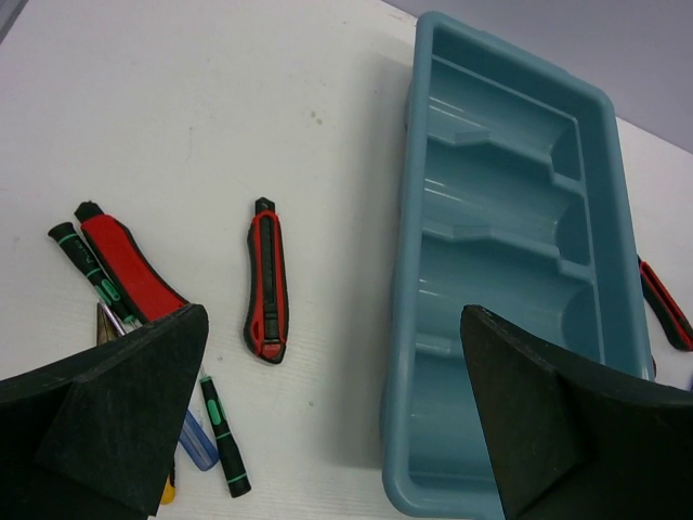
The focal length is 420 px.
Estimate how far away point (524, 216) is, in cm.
54.0
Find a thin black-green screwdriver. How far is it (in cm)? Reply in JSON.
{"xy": [230, 454], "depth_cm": 33.8}
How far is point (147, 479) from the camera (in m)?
0.106
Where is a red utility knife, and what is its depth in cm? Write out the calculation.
Position in the image: (265, 330)
Opposite edges: (264, 359), (271, 201)
Size in the image = sqrt((271 - 264)^2 + (359 - 201)^2) = 158 px
Actual size ≈ 15.2 cm
Distance from the camera = focal length * actual size / size in the image = 420 * 15.2 / 158 = 40.4 cm
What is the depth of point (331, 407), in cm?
39.1
